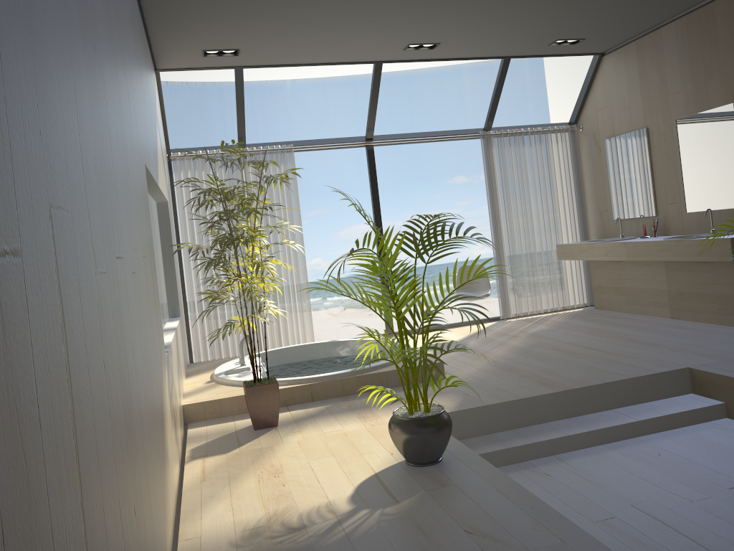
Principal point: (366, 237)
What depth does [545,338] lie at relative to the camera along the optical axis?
224 inches

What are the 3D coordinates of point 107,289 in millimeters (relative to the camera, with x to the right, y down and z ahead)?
(-622, 125, 1523)

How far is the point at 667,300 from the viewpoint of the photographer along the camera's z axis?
19.7 ft

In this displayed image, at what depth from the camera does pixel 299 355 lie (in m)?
5.84

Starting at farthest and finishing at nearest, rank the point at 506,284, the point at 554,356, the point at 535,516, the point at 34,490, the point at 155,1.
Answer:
the point at 506,284, the point at 554,356, the point at 155,1, the point at 535,516, the point at 34,490

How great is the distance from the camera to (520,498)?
2.45m

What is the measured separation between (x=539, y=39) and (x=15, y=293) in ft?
19.5

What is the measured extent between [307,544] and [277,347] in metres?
4.17

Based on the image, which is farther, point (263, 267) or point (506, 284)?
point (506, 284)

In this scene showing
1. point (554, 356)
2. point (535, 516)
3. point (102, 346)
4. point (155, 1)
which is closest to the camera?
point (102, 346)

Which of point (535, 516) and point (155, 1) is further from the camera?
point (155, 1)

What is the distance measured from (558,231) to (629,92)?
1.67 metres

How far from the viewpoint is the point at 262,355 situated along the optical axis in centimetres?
569

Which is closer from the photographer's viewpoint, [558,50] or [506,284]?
[558,50]

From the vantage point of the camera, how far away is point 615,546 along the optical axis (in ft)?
8.30

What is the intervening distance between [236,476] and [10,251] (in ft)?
8.30

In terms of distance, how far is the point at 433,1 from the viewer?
4.69m

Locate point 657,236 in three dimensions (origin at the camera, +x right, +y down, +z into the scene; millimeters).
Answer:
(2806, -10, 6126)

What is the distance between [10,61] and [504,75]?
246 inches

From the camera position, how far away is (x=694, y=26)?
5.53 metres

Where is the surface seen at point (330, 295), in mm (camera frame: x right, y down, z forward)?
(-970, 1549, 17011)

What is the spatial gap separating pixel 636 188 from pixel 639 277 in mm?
901

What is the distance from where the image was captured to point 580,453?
140 inches
